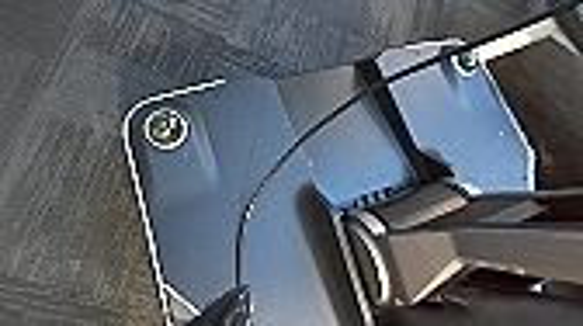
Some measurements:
What's the camera's distance to the surface at (32, 46)? (in metres) -> 0.640 m
i need the depth for the surface at (102, 275)
(in metres) -> 0.630 m
For this image, determine the depth of the surface at (32, 282). (in metres) -> 0.601 m
Given the surface at (216, 39) and the surface at (60, 192), return the one farther from the camera. -> The surface at (216, 39)
How far do you reckon the surface at (91, 258) is from the surface at (102, 275)? (in metres) -> 0.041 m
What's the distance to the surface at (91, 258) from the camera position? (in metres) -> 0.631 m
I need the actual distance from the surface at (60, 192) to the surface at (71, 143), not the on-screen one. (in metres) -> 0.101 m
